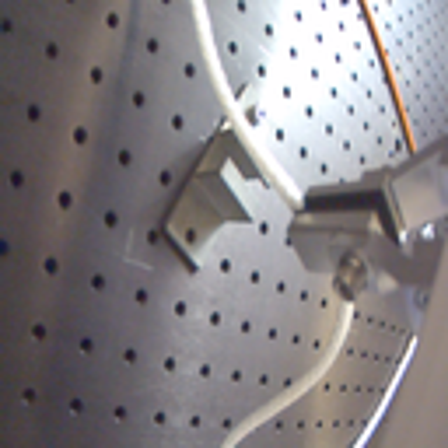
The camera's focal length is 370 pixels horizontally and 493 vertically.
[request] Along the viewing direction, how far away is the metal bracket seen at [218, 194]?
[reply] 20cm
